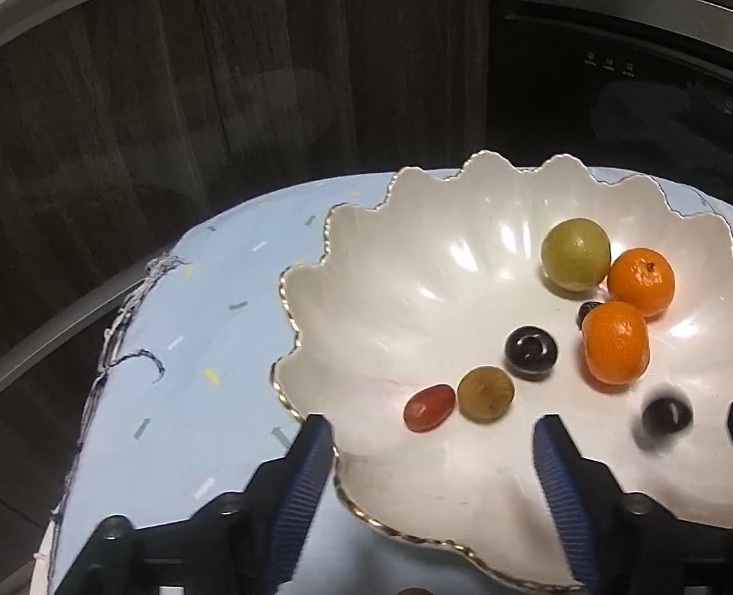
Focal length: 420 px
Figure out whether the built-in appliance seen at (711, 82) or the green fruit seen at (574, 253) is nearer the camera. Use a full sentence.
Looking at the green fruit seen at (574, 253) and the built-in appliance seen at (711, 82), the camera sits closer to the green fruit.

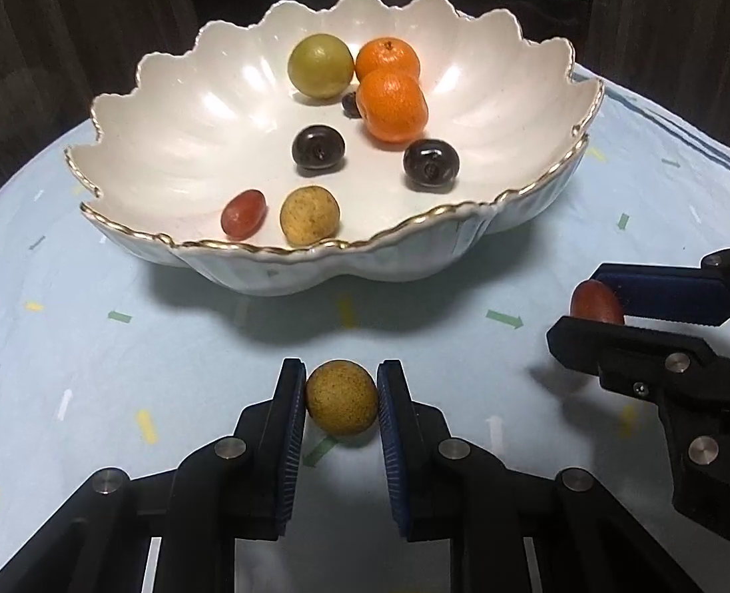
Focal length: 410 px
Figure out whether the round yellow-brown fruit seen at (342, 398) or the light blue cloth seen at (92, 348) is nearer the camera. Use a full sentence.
Looking at the light blue cloth seen at (92, 348) and the round yellow-brown fruit seen at (342, 398), the camera sits closer to the round yellow-brown fruit.

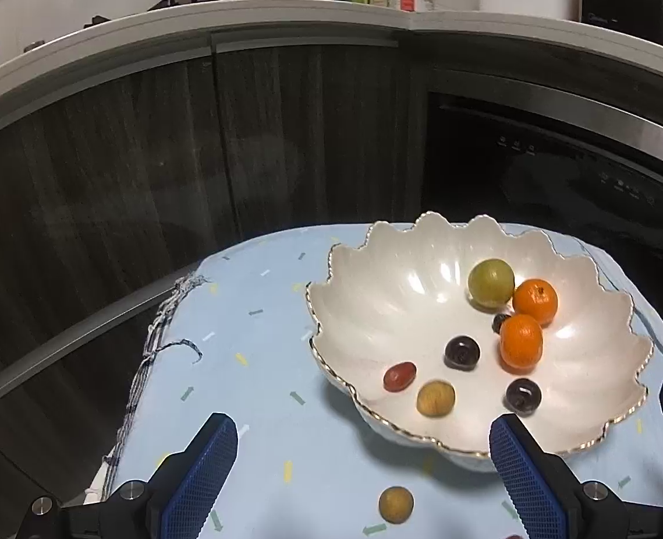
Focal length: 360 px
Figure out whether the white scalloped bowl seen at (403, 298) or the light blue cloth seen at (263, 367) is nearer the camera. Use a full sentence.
Looking at the light blue cloth seen at (263, 367) and the white scalloped bowl seen at (403, 298), the camera sits closer to the light blue cloth.

